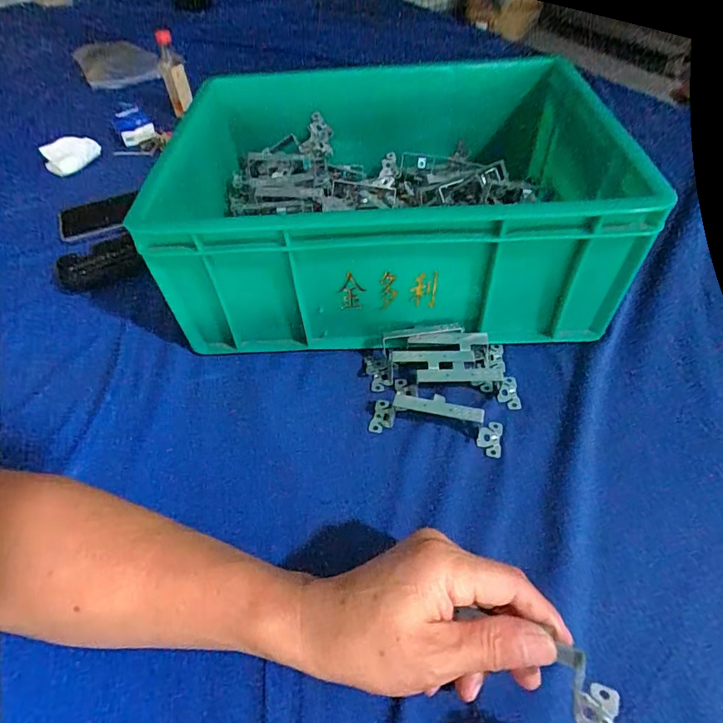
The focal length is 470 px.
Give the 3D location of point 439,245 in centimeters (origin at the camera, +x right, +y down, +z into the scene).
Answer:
(5.9, -8.8, 35.4)

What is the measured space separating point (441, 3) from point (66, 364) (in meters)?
0.62

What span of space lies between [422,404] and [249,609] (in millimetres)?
187

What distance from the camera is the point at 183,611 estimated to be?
10.39 inches

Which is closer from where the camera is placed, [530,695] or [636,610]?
[530,695]

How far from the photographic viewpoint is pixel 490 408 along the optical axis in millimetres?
392

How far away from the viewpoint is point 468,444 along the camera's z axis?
14.65 inches

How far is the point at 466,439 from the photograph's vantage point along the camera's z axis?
37.4 centimetres

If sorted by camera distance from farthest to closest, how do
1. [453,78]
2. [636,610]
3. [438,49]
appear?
[438,49] → [453,78] → [636,610]

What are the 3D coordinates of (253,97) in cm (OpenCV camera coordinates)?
(-12.5, -30.5, 53.9)

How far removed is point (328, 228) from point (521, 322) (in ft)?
0.65

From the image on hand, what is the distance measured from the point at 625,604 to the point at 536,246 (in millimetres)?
251

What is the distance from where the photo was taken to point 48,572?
263 millimetres

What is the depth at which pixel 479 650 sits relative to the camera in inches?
8.97

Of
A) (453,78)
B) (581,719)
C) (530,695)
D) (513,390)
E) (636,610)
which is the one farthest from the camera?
(453,78)

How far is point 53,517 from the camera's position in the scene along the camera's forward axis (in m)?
0.28

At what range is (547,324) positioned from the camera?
1.381ft

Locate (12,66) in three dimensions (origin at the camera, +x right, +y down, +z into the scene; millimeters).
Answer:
(-766, -647, 1021)

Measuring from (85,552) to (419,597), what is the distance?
192mm

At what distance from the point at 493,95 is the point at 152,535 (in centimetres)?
56.4

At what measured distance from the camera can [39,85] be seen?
1.00m

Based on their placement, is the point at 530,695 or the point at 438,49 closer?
the point at 530,695

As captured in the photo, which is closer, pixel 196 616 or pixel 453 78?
pixel 196 616
